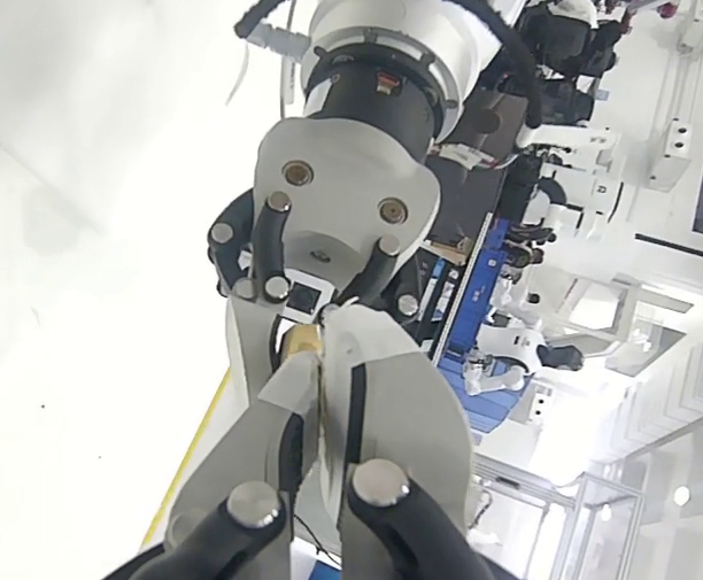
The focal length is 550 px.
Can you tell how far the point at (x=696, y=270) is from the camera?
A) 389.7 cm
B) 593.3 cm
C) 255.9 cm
B)

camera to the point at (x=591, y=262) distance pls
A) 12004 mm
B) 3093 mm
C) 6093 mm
C)

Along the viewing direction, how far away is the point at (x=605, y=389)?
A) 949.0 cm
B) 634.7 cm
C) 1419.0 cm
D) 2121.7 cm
B)

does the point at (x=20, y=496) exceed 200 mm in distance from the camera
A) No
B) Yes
B)

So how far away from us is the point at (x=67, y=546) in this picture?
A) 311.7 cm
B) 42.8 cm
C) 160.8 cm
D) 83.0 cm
B)

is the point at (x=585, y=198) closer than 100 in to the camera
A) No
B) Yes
A)

